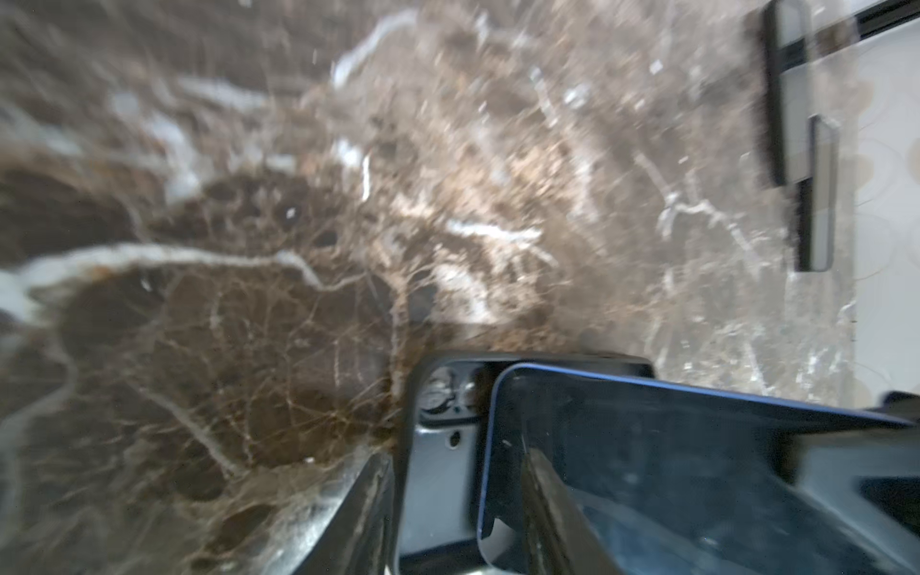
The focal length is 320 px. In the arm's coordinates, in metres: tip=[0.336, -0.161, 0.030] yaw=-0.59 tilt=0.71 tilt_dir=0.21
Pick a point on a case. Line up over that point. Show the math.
Case: at (413, 448)
Spot straight below the gripper: (420, 445)
Offset right in the image ≈ -0.002 m
Offset up in the image ≈ 0.000 m
Image right, in the arm's axes = (cos(yaw), sin(yaw)) = (cos(-0.59), sin(-0.59)) = (0.831, -0.556)
Image up, in the arm's axes = (-sin(yaw), cos(yaw)) = (0.556, 0.831)
Move = offset right × image right + offset up × image up = -0.002 × (0.831, -0.556) + 0.000 × (0.556, 0.831) = (-0.002, 0.001) m
Goal = tip + move = (0.336, -0.161) + (-0.002, 0.001) = (0.334, -0.160) m
Distance to move = √((-0.002)² + 0.001²) = 0.002 m
Lined up before moving (within 0.02 m)? 0.002 < 0.02, so yes
